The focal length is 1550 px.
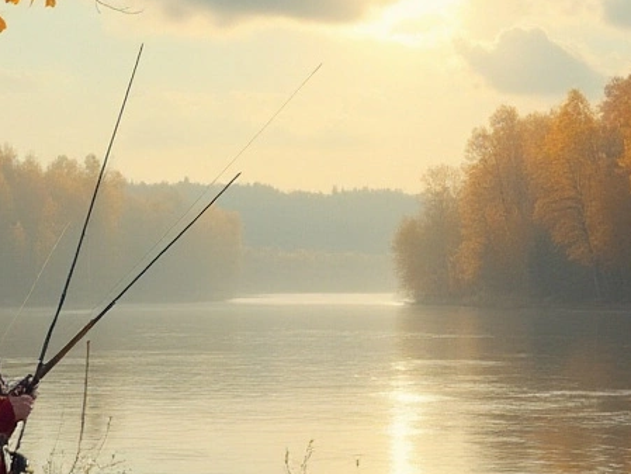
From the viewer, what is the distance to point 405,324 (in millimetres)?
80630

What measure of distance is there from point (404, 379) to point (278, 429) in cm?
1248

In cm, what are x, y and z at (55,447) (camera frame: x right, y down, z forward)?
(-363, 295, 2135)

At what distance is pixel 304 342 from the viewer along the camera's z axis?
60.8 meters

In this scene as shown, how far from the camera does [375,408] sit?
3039 cm

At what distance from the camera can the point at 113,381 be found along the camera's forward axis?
36.4 meters

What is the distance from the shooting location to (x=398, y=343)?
57817mm

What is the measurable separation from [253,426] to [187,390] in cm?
801

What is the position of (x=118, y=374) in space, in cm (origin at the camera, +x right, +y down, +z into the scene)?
(-501, 351, 3912)

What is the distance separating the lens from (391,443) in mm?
24440

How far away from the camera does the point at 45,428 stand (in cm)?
2425

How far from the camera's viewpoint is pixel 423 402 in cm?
3152

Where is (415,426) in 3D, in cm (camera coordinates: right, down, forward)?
(171, 328, 2692)

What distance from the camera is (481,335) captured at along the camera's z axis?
64392 mm
